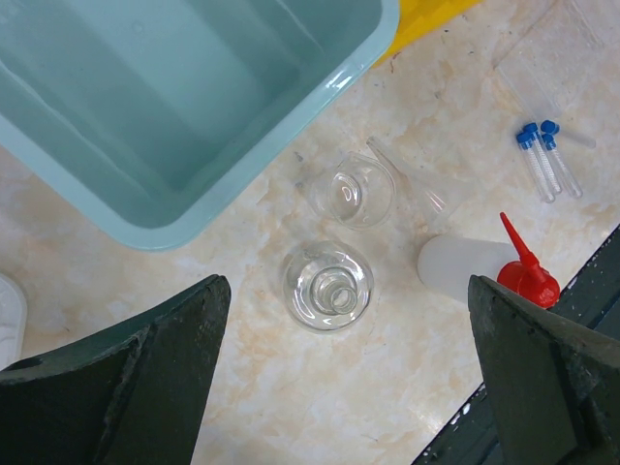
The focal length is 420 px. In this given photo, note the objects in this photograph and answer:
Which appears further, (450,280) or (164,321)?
(450,280)

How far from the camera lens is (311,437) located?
1.326 ft

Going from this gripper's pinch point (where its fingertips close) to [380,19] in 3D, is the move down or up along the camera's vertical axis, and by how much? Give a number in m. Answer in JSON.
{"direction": "up", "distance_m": 0.143}

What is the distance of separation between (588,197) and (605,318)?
146 millimetres

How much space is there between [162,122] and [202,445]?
11.19 inches

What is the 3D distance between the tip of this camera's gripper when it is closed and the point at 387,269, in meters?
0.268

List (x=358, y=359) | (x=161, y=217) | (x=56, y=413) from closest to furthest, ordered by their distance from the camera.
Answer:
(x=56, y=413)
(x=161, y=217)
(x=358, y=359)

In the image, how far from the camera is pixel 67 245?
35.0 centimetres

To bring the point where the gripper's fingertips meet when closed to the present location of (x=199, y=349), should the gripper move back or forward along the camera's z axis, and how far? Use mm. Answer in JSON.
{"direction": "back", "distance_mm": 26}

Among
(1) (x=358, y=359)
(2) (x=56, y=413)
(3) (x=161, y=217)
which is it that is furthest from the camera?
(1) (x=358, y=359)

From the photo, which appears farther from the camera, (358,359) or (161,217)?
(358,359)

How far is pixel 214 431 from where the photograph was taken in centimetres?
38.5

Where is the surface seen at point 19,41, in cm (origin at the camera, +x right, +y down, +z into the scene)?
(-21.7, -14.4, 33.2)

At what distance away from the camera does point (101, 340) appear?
9.2 centimetres

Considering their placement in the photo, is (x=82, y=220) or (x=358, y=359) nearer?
(x=82, y=220)

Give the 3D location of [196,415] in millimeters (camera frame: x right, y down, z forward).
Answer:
(-32, 52, 121)

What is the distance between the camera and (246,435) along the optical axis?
39.1 centimetres

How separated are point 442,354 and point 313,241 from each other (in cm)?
18.4

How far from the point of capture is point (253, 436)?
392mm

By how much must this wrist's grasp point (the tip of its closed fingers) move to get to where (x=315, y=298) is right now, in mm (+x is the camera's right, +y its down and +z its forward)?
(-8, 33, 182)

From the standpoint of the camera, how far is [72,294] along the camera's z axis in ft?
1.159

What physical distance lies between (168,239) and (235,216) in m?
0.151

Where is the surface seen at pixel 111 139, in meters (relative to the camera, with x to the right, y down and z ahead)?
(-0.157, -0.075, 0.348)

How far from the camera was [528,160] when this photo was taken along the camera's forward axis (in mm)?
434

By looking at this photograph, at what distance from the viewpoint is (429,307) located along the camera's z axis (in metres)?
0.421

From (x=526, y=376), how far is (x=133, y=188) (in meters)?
0.274
